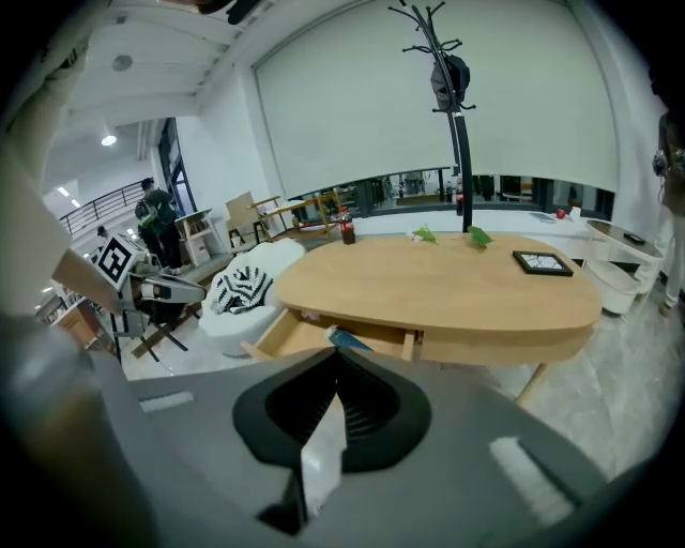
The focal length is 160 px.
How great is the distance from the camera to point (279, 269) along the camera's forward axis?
3.390 feet

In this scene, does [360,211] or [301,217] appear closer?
[360,211]

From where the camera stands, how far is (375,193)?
4.911ft

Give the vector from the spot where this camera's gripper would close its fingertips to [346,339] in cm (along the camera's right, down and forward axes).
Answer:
(2.8, 12.3, 25.4)

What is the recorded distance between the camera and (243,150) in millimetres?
1466

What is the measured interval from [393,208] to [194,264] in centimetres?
302.2

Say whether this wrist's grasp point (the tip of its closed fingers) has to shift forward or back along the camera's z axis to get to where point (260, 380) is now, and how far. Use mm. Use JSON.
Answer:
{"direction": "back", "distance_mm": 44}

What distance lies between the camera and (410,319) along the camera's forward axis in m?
0.265

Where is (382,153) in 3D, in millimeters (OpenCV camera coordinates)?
(367, -904, 1134)

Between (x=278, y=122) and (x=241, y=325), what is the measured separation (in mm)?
1938

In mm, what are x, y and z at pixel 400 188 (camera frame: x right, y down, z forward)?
(636, -765, 1473)

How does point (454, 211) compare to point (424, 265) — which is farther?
point (454, 211)

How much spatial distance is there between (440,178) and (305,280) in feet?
5.194

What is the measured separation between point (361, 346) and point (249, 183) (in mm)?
2073

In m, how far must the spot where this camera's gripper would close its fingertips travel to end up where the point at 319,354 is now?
0.014

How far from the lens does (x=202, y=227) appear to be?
2.648m

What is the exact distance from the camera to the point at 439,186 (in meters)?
1.296

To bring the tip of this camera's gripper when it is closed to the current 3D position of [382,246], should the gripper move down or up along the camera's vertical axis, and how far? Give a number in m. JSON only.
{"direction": "up", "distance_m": 0.124}

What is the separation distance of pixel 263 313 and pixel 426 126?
1622 mm

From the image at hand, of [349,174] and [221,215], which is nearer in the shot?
[349,174]

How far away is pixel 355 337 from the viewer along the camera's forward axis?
1.248 ft

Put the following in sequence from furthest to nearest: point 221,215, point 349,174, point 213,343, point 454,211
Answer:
point 221,215, point 349,174, point 454,211, point 213,343

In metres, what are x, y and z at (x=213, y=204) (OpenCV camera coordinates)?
(-2.104, -1.026, 2.268)

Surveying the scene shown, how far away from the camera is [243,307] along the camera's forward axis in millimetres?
738

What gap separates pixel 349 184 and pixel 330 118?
25.15 inches

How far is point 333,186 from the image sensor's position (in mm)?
1483

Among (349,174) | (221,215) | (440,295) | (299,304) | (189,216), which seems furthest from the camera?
(221,215)
